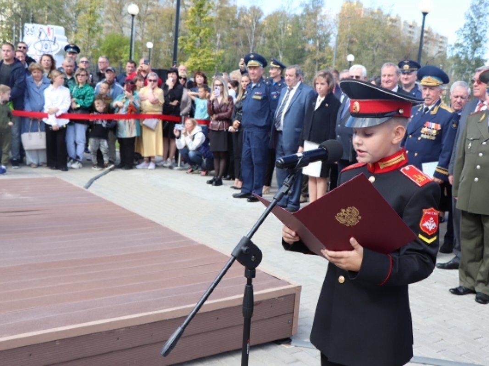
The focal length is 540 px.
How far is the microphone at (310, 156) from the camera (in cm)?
229.7
